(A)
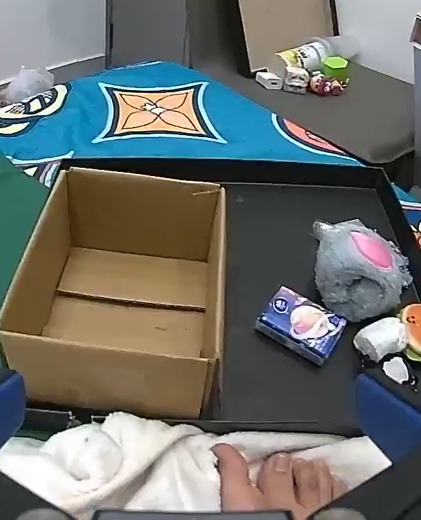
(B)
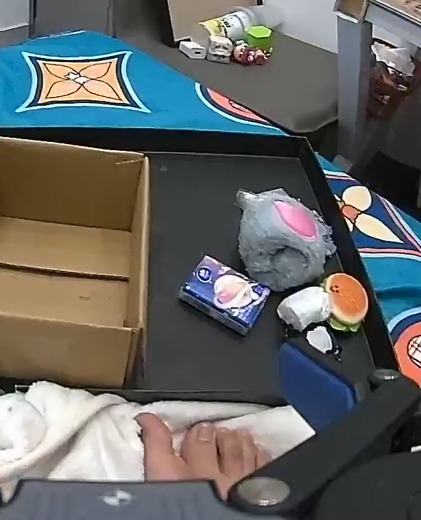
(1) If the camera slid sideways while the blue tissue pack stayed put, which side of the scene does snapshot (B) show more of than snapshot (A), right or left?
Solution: right
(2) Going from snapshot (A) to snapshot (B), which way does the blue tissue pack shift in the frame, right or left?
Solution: left
